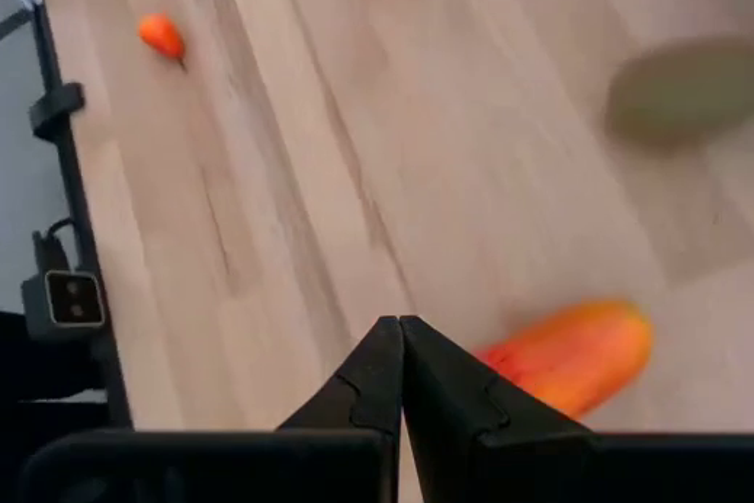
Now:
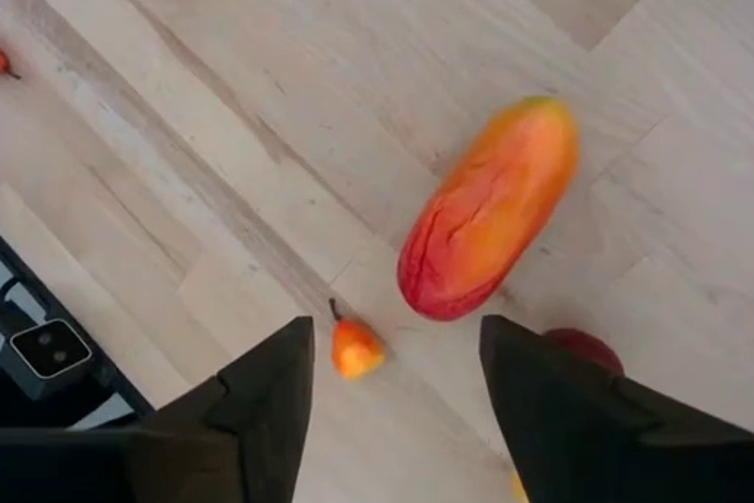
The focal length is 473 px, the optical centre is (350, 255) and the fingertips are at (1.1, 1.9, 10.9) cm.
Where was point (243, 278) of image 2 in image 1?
[287, 327]
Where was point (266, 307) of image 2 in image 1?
[296, 366]
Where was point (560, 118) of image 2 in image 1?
[641, 332]
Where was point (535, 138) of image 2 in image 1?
[616, 338]
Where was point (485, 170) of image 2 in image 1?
[565, 342]
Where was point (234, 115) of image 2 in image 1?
[353, 189]
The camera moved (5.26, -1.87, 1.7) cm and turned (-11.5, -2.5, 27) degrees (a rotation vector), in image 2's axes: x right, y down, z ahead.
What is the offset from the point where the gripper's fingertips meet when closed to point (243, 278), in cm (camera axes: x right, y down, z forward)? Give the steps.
In image 1: (287, 327)
Lens distortion: small
Without the rotation = (287, 327) rotated by (11.5, 2.5, -27) degrees = (325, 250)
Parallax in x = 325 - 243 = 82 px
Pixels from centre = 325 - 350 = -25 px
Depth = (focal length * move right - pixels from centre * move ahead) / parallax = (473 * 5.26 - (-25) * 1.7) / 82 = (2487.98 - (-42.5)) / 82 = 2530.48 / 82 = 30.9 cm
Right of the camera = (x - centre x) * depth / focal length = (243 - 350) * 30.9 / 473 = -7.0 cm
Down from the camera = (y - centre y) * depth / focal length = (278 - 255) * 30.9 / 473 = 1.5 cm
Offset = (right, down, depth) - fingertips = (-7.0, 1.5, 30.9) - (1.1, 1.9, 10.9) = (-8.1, -0.4, 20.0) cm
Between the fingers? no
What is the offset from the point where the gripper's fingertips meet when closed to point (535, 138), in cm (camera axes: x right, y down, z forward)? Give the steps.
In image 1: (616, 338)
Lens distortion: small
Without the rotation = (616, 338) rotated by (11.5, 2.5, -27) degrees = (633, 107)
Parallax in x = 633 - 535 = 98 px
Pixels from centre = 633 - 350 = 283 px
Depth = (focal length * move right - pixels from centre * move ahead) / parallax = (473 * 5.26 - 283 * 1.7) / 98 = (2487.98 - 481.1) / 98 = 2006.88 / 98 = 20.5 cm
Right of the camera = (x - centre x) * depth / focal length = (535 - 350) * 20.5 / 473 = 8.0 cm
Down from the camera = (y - centre y) * depth / focal length = (138 - 255) * 20.5 / 473 = -5.1 cm
Offset = (right, down, depth) - fingertips = (8.0, -5.1, 20.5) - (1.1, 1.9, 10.9) = (6.9, -7.0, 9.6) cm
Between the fingers? no
